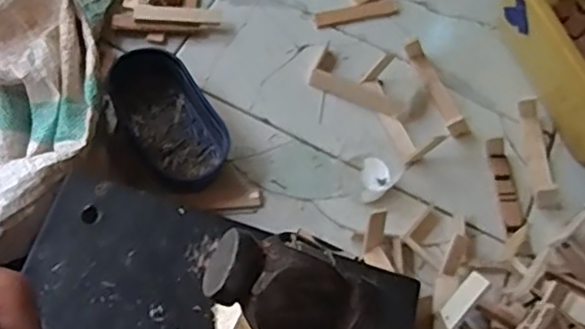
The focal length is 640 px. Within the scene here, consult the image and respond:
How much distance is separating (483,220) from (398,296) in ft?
0.668

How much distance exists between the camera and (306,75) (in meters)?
0.697

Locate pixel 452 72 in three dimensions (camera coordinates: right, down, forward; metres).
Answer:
(0.174, -0.102, 0.719)

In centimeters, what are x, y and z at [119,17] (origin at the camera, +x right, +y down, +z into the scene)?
(-19.3, -16.3, 68.5)

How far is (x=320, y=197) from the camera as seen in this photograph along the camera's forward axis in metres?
0.647

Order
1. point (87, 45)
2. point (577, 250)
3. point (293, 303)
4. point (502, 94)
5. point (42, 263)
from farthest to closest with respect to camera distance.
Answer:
point (502, 94) > point (577, 250) > point (87, 45) > point (42, 263) > point (293, 303)

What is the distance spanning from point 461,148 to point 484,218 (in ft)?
0.244

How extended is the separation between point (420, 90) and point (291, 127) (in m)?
0.148

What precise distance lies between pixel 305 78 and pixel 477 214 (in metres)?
0.220

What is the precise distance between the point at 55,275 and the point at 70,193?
62 millimetres

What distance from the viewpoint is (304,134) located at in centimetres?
67.2

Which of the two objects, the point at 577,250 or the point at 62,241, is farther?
the point at 577,250

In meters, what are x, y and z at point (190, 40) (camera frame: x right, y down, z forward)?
(-0.114, -0.138, 0.697)

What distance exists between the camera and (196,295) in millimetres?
461

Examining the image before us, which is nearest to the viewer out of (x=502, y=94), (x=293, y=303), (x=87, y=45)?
(x=293, y=303)

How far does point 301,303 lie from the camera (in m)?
0.172

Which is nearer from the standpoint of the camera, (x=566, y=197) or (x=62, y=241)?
(x=62, y=241)

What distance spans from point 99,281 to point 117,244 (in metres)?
0.028

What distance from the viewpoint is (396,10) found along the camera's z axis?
2.441 feet

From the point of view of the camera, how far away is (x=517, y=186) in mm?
675

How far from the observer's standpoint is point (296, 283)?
169 millimetres

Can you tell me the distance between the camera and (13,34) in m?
0.563

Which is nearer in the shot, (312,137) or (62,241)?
(62,241)
